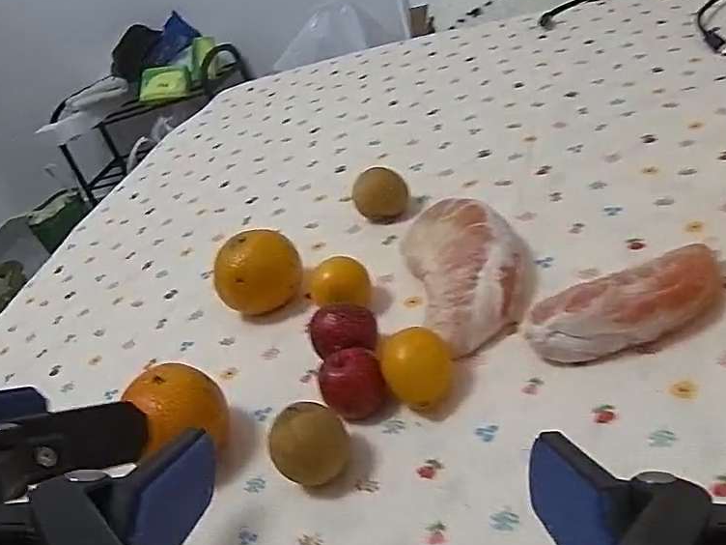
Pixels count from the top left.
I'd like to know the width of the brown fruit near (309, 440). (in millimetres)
27 millimetres

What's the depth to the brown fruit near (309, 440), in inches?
9 inches

